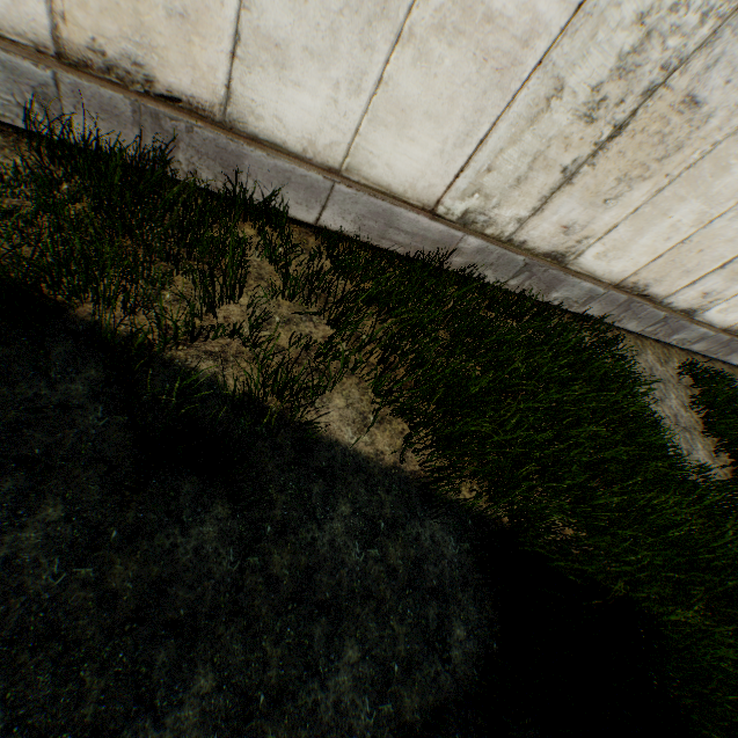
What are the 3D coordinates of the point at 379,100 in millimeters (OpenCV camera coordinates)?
(93, -2480, 3423)

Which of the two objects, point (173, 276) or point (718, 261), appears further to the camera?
point (718, 261)

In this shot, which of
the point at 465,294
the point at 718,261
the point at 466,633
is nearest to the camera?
the point at 466,633

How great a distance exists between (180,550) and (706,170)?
6.62m

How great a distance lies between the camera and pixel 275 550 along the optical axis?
2.80 meters

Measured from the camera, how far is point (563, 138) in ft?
12.8

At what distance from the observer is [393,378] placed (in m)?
4.02

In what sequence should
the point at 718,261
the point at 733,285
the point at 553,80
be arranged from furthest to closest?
1. the point at 733,285
2. the point at 718,261
3. the point at 553,80

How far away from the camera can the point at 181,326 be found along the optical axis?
310 centimetres

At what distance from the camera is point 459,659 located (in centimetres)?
304

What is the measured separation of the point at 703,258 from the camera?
18.8 ft

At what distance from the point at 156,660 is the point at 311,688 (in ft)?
3.32

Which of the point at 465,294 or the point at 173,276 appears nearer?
the point at 173,276

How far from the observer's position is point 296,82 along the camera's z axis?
3.25 metres

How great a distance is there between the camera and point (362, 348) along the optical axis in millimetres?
3961

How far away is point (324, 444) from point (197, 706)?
189 centimetres

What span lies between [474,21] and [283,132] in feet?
6.09

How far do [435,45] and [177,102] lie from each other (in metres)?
2.29

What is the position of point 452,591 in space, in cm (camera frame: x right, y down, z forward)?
(74, 197, 329)

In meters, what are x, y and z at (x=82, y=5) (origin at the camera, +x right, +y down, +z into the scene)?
(-2.09, -2.66, 2.71)

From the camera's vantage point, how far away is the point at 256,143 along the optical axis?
144 inches

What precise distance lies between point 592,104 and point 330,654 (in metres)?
5.31
